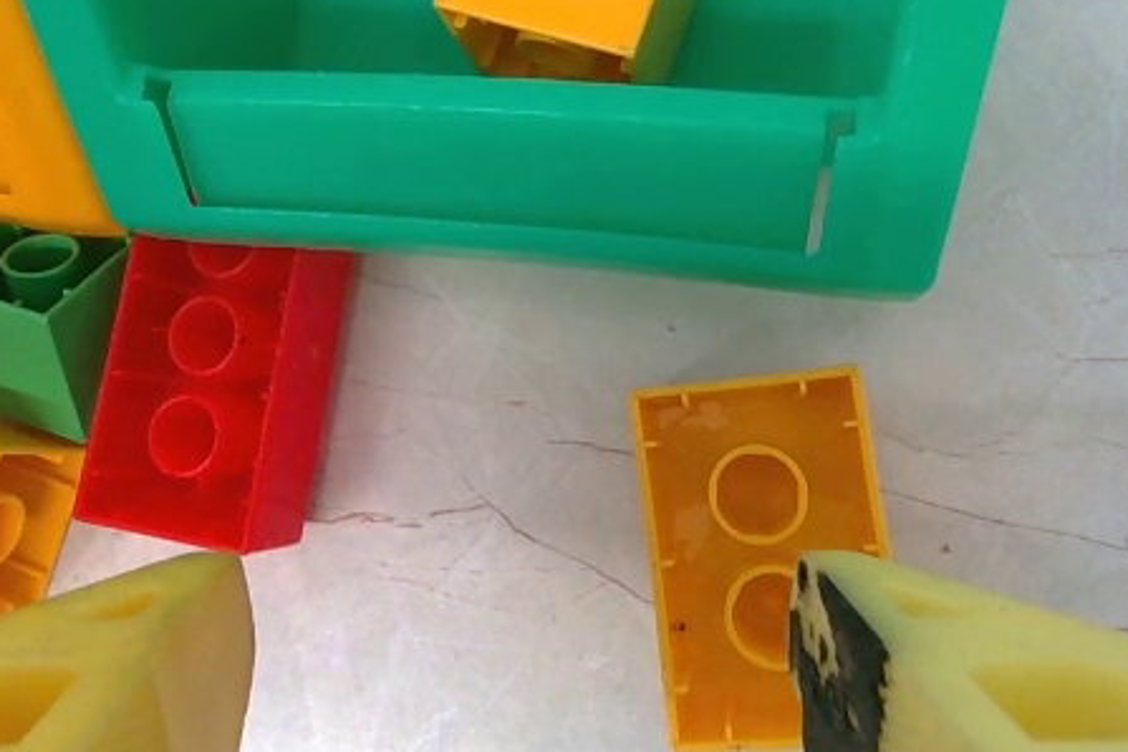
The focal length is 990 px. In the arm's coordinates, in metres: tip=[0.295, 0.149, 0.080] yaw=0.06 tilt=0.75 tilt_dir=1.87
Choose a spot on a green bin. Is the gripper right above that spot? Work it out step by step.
Green bin: at (490, 165)
Where the gripper would land: (612, 559)
Error right in the picture ~ -0.009 m
Error up in the picture ~ 0.054 m
Picture right, in the arm's axes = (cos(yaw), sin(yaw)) = (cos(0.06), sin(0.06)) = (0.998, 0.060)
Picture up, in the arm's axes = (-sin(yaw), cos(yaw)) = (-0.060, 0.998)
Move = error right * picture right + error up * picture up = -0.009 * (0.998, 0.060) + 0.054 * (-0.060, 0.998) = (-0.012, 0.053) m
Target = tip + move = (0.295, 0.149) + (-0.012, 0.053) = (0.283, 0.202) m
Distance to move = sqrt((-0.012)**2 + 0.053**2) = 0.054 m
Lined up (within 0.02 m)? 0.054 >= 0.02, so no
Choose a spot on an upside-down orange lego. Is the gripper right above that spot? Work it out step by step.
Upside-down orange lego: at (748, 505)
Where the gripper would land: (612, 559)
Error right in the picture ~ 0.022 m
Error up in the picture ~ 0.008 m
Picture right, in the arm's axes = (cos(yaw), sin(yaw)) = (cos(0.06), sin(0.06)) = (0.998, 0.060)
Picture up, in the arm's axes = (-sin(yaw), cos(yaw)) = (-0.060, 0.998)
Move = error right * picture right + error up * picture up = 0.022 * (0.998, 0.060) + 0.008 * (-0.060, 0.998) = (0.021, 0.009) m
Target = tip + move = (0.295, 0.149) + (0.021, 0.009) = (0.316, 0.158) m
Distance to move = sqrt(0.021**2 + 0.009**2) = 0.023 m
Lined up (within 0.02 m)? 0.023 >= 0.02, so no
